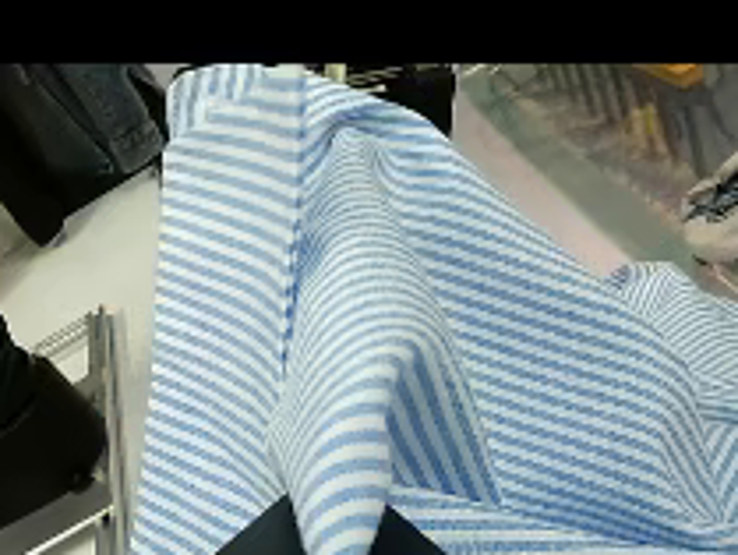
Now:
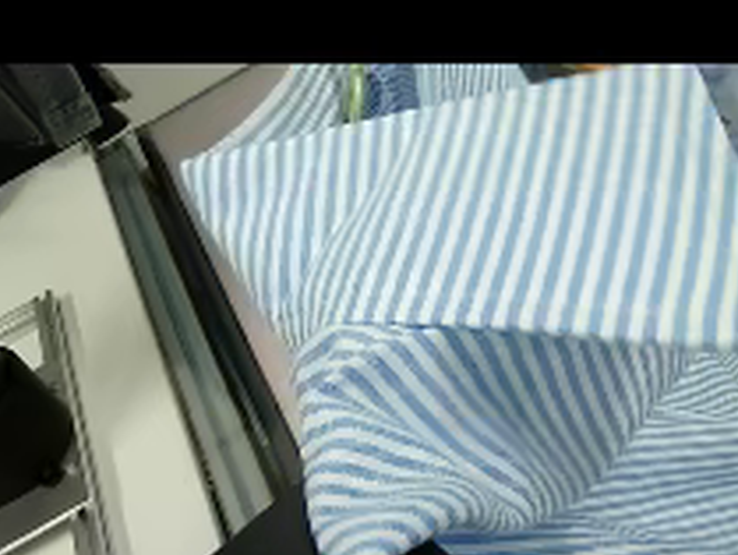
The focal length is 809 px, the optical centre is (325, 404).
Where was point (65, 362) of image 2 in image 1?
[108, 373]
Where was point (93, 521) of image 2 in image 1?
[115, 527]
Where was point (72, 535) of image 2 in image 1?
[94, 540]
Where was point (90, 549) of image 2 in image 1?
[109, 554]
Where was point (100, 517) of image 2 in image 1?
[123, 524]
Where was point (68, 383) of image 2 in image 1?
[109, 393]
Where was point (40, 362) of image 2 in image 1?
[85, 373]
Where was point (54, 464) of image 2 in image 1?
[84, 472]
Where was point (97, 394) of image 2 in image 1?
[133, 403]
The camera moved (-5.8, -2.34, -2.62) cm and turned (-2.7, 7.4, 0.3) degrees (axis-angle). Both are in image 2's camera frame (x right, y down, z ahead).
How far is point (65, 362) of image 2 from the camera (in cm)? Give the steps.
In image 1: (108, 373)
Lens distortion: small
Without the rotation = (108, 373) rotated by (2.7, -7.4, -0.3) degrees = (-10, 334)
Disparity in x = -10 − 65 = -75 px
Pixels from centre = -10 − 325 = -335 px
Depth = (focal length × move right − pixels from centre × move ahead) / disparity = (809 × (-5.8) − (-335) × (-2.62)) / (-75) = (-4692.2 − 877.7) / (-75) = -5569.9 / (-75) = 74.3 cm
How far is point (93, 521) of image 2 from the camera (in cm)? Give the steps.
In image 1: (115, 527)
Lens distortion: small
Without the rotation = (115, 527) rotated by (2.7, -7.4, -0.3) degrees = (1, 494)
Disparity in x = 1 − 93 = -92 px
Pixels from centre = 1 − 325 = -324 px
Depth = (focal length × move right − pixels from centre × move ahead) / disparity = (809 × (-5.8) − (-324) × (-2.62)) / (-92) = (-4692.2 − 848.88) / (-92) = -5541.08 / (-92) = 60.2 cm
